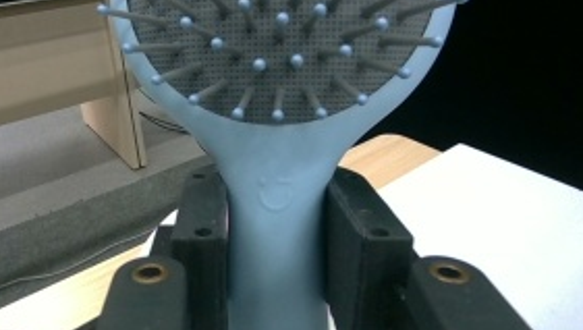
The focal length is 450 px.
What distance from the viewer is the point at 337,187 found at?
9.6 centimetres

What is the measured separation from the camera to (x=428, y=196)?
1.544ft

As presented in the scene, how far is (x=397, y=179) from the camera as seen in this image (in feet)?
1.615

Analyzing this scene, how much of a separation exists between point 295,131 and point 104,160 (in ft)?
6.342

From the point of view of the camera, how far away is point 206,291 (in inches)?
3.04

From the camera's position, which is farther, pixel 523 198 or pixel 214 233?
pixel 523 198

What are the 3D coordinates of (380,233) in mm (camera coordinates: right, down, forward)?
(15, 12, 81)

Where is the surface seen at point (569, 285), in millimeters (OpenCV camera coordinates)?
(215, 94, 377)

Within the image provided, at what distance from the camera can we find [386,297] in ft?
0.265

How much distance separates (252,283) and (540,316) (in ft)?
1.081

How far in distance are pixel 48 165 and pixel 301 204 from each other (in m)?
1.983

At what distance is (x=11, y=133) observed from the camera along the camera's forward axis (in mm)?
2003

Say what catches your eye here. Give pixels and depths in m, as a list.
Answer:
- hairbrush (276,233): 0.093 m

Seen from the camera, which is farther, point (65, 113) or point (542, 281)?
point (65, 113)

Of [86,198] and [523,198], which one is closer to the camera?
[523,198]

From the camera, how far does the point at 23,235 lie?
1417 millimetres

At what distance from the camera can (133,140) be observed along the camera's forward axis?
1.742 meters

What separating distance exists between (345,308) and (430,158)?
511 mm
